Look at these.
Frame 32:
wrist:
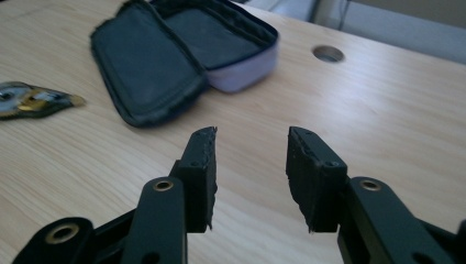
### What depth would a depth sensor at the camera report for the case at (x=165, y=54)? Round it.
Somewhere near 12 in.

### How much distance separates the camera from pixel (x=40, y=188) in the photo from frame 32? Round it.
About 8 in from the camera.

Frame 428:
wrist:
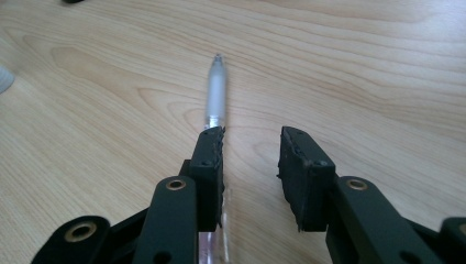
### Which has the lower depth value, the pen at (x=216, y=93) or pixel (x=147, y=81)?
The nearer one is the pen at (x=216, y=93).

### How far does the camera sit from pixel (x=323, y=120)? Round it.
I'd estimate 5 in.

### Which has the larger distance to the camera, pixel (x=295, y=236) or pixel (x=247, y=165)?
Probably pixel (x=247, y=165).

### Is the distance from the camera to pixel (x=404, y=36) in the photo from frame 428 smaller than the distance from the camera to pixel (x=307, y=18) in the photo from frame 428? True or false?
True

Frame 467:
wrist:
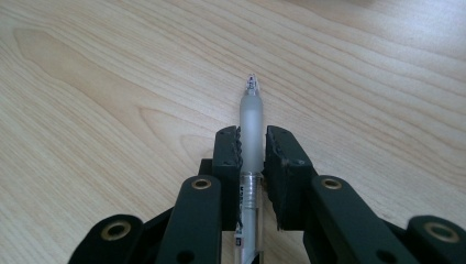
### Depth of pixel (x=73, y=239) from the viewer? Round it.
Somewhere near 4 in.

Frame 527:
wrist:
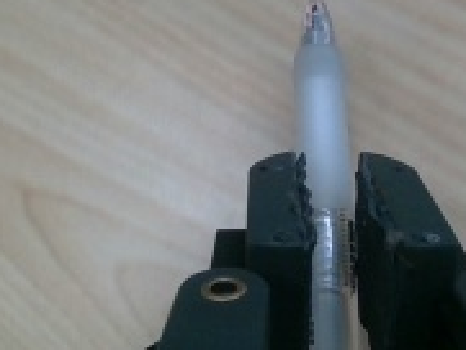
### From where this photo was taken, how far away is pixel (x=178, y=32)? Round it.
I'd say 6 in.

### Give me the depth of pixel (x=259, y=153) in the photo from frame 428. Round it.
Roughly 5 in from the viewpoint.

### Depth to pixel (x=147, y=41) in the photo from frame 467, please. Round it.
Roughly 6 in from the viewpoint.

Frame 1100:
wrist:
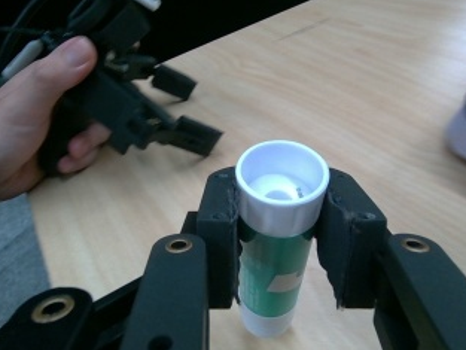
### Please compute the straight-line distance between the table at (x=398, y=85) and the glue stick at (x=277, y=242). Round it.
It comes to 10 in.

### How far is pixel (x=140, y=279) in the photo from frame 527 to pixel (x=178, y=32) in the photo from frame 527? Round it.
Best guess: 3 in.

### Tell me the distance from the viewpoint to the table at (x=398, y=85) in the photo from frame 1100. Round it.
Roughly 11 in.

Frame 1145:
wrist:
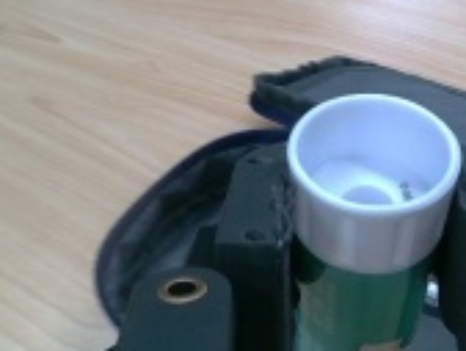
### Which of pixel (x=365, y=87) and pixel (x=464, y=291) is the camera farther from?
It's pixel (x=365, y=87).

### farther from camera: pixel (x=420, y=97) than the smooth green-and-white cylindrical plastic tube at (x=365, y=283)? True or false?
True

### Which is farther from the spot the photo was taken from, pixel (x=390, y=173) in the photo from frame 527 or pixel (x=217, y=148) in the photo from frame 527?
Pixel (x=217, y=148) in the photo from frame 527 is more distant.

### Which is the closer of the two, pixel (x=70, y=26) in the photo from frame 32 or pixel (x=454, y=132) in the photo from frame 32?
Looks like pixel (x=454, y=132) in the photo from frame 32.

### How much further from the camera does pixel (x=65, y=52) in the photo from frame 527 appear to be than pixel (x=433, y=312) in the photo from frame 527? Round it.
Looks like 3 in.

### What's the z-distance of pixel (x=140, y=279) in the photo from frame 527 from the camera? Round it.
I'd say 5 in.

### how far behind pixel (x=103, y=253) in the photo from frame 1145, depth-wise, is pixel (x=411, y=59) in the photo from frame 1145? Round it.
Around 5 in, I think.

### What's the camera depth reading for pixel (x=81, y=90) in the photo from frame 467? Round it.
Approximately 6 in.

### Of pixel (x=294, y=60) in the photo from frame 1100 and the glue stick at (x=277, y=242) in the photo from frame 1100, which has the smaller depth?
The glue stick at (x=277, y=242) in the photo from frame 1100, it seems.

